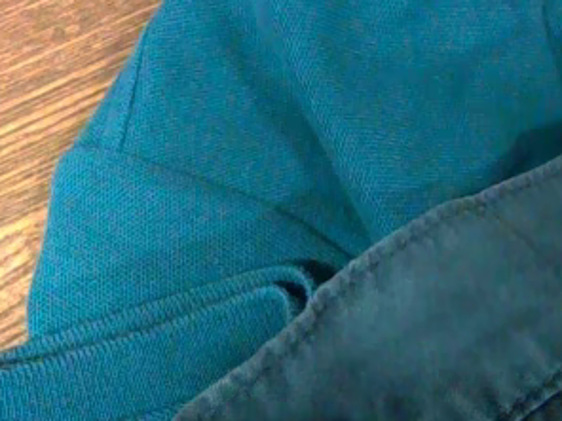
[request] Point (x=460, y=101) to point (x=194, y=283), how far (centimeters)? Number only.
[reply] 7.7
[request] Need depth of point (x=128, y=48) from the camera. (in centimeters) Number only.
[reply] 17.5
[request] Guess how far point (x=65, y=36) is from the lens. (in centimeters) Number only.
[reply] 17.4
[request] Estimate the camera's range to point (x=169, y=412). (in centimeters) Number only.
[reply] 12.8
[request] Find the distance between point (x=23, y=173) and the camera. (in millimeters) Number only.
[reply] 158
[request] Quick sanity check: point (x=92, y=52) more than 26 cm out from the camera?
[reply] no
